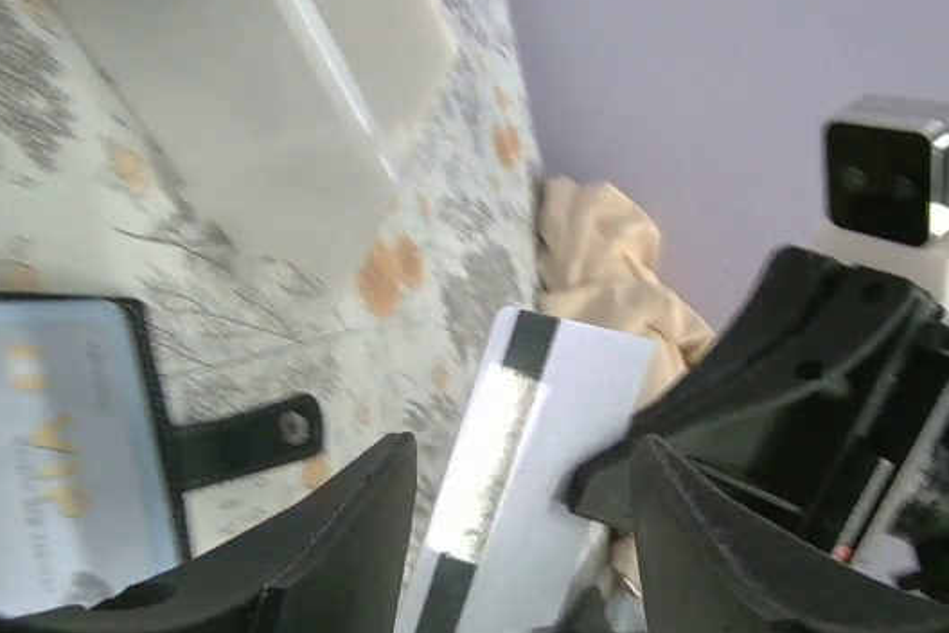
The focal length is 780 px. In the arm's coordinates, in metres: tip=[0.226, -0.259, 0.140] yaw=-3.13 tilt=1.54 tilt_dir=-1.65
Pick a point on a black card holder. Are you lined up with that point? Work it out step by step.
Black card holder: pixel (270, 436)
Going straight down, the gripper lands at: (48, 537)
Gap right in the image ~ 0.047 m
Gap up in the image ~ 0.047 m
Image right, in the arm's axes = (cos(yaw), sin(yaw)) = (cos(-3.13), sin(-3.13)) = (-1.000, -0.012)
Image up, in the arm's axes = (-sin(yaw), cos(yaw)) = (0.012, -1.000)
Move = gap right * image right + gap up * image up = 0.047 * (-1.000, -0.012) + 0.047 * (0.012, -1.000) = (-0.046, -0.048) m
New position = tip + move = (0.226, -0.259) + (-0.046, -0.048) = (0.180, -0.307) m
Distance to move = sqrt((-0.046)**2 + (-0.048)**2) = 0.066 m
Lined up (within 0.02 m)? 0.066 >= 0.02, so no
